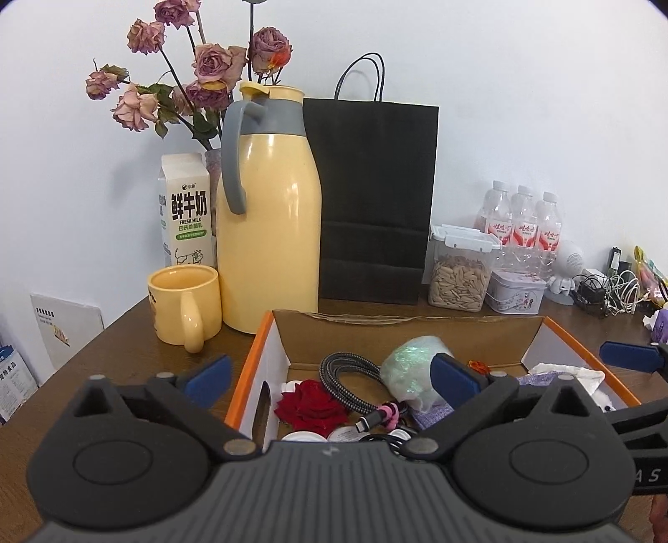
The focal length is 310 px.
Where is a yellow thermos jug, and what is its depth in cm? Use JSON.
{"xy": [270, 200], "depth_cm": 34.1}
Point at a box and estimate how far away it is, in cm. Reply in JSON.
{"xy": [291, 343], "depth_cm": 32.2}
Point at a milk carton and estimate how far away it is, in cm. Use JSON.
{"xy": [184, 176], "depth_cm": 41.8}
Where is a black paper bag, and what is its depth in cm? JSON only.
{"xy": [374, 151], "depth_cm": 45.3}
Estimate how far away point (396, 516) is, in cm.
4.0
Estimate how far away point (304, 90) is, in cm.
51.7
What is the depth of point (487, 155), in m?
0.533
